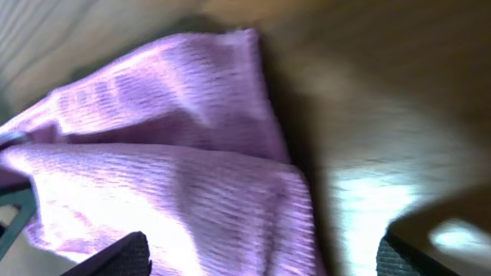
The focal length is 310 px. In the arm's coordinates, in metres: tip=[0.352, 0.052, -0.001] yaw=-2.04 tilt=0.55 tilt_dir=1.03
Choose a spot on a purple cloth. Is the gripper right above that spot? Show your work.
Purple cloth: at (155, 158)
Spot straight below the gripper: (281, 235)
Gap right in the image ≈ -0.055 m
Gap up in the image ≈ 0.017 m
Image right, in the arm's axes = (cos(yaw), sin(yaw)) = (cos(-2.04), sin(-2.04)) = (-0.452, -0.892)
Image up, in the arm's axes = (-sin(yaw), cos(yaw)) = (0.892, -0.452)
Move = gap right · image right + gap up · image up = -0.055 · (-0.452, -0.892) + 0.017 · (0.892, -0.452) = (0.040, 0.041) m
Goal = tip + move = (0.352, 0.052) + (0.040, 0.041) = (0.392, 0.093) m
Distance to move = √(0.040² + 0.041²) = 0.057 m
Lined up (within 0.02 m)? 0.057 ≥ 0.02, so no
